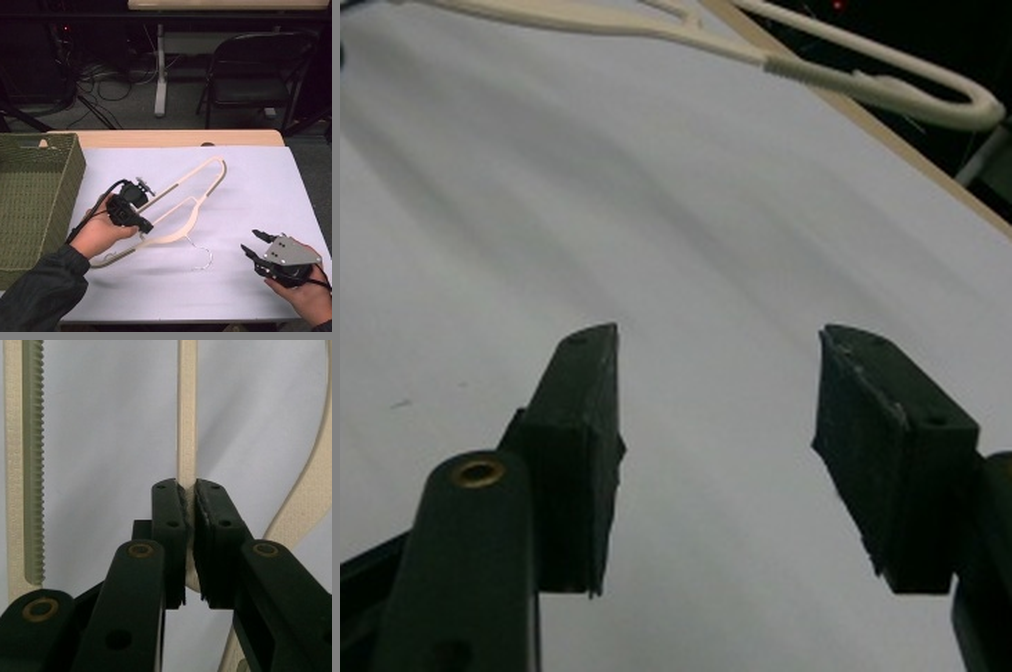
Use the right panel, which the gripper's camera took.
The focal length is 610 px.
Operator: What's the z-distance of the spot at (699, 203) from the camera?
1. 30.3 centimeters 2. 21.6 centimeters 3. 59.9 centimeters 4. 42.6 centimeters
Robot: 1
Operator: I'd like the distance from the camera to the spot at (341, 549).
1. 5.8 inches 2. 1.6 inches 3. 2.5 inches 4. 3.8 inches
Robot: 1
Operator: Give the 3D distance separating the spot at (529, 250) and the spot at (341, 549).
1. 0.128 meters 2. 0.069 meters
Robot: 1
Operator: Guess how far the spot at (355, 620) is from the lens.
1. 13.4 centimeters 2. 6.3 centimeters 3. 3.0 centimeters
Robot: 2
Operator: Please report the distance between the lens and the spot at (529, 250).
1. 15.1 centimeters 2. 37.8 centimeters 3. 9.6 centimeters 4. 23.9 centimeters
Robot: 4
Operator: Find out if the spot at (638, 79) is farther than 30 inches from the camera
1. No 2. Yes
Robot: 1
